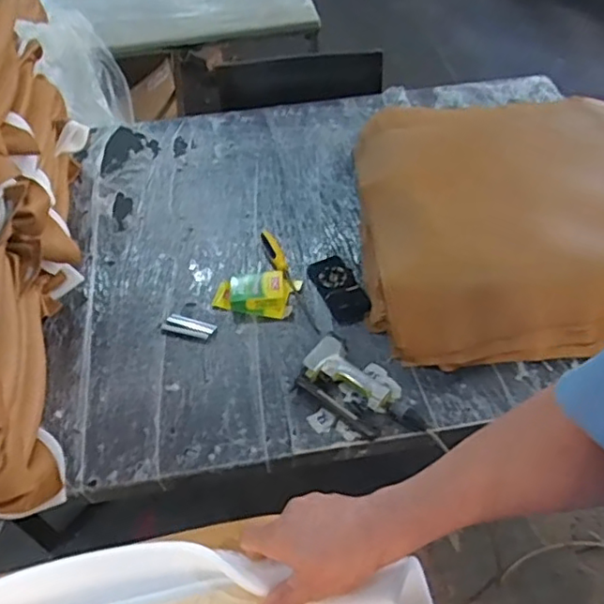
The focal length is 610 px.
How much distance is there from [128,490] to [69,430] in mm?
156

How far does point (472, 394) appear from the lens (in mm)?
1113

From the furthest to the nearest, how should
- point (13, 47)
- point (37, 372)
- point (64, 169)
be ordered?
1. point (64, 169)
2. point (13, 47)
3. point (37, 372)

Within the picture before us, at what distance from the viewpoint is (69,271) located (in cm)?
133.1

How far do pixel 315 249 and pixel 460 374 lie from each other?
0.43m

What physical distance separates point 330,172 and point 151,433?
78.3cm

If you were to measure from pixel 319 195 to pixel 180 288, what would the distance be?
413 millimetres

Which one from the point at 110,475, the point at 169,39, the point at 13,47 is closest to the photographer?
the point at 110,475

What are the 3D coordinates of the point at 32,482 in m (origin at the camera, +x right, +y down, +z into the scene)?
(-0.442, 0.296, 1.006)

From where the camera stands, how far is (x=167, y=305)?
128.2 centimetres

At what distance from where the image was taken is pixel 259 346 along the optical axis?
1.20m

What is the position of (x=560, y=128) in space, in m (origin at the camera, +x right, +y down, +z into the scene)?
(0.545, -0.365, 1.281)

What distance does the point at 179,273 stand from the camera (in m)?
1.34

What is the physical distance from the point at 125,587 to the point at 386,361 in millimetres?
693

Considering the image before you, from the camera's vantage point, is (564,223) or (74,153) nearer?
(564,223)

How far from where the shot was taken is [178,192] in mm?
1517

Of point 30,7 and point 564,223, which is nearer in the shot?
point 564,223

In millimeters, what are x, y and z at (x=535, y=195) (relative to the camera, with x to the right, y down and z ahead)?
(472, -215, 1227)

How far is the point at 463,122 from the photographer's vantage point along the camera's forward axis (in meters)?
1.39

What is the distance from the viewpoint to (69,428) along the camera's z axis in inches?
43.36

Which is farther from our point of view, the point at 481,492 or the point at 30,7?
the point at 30,7

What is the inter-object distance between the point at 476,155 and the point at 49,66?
5.146 ft

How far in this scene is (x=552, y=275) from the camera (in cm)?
112.1
